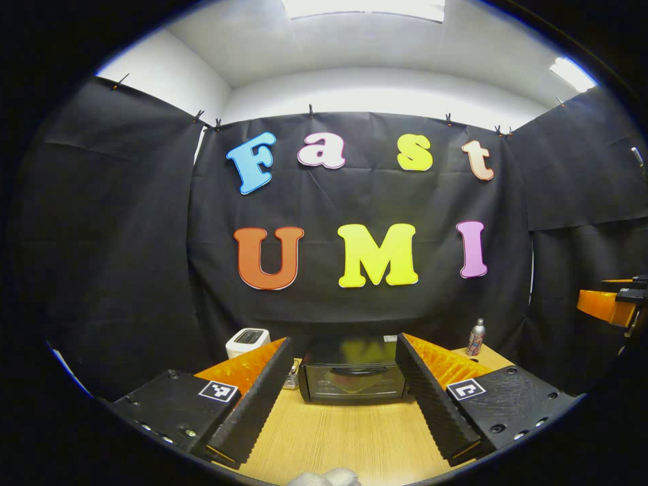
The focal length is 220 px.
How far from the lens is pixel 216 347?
2.652ft

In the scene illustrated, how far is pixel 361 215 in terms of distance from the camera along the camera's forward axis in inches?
33.72

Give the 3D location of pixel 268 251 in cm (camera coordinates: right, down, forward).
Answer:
(-22.7, 3.8, 85.5)

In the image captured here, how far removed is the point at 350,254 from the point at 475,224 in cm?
58.8

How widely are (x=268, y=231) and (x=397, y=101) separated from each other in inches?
42.66

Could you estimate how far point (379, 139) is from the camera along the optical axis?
35.15 inches

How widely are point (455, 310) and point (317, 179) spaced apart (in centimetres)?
87.7

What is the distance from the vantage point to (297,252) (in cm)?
84.5

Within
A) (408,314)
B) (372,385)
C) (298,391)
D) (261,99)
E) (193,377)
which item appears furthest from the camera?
(261,99)

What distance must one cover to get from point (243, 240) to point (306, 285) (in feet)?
1.10

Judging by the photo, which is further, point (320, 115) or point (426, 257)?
point (320, 115)

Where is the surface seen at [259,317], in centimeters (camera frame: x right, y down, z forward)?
(-27.2, 34.5, 81.4)

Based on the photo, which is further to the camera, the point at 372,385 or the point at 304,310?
the point at 304,310

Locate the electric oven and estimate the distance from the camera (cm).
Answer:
(352, 371), 40.9 cm

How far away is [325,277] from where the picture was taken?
0.82 m

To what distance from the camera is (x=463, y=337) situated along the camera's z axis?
738 mm

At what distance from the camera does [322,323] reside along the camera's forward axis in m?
0.79

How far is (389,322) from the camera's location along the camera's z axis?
77.4 cm
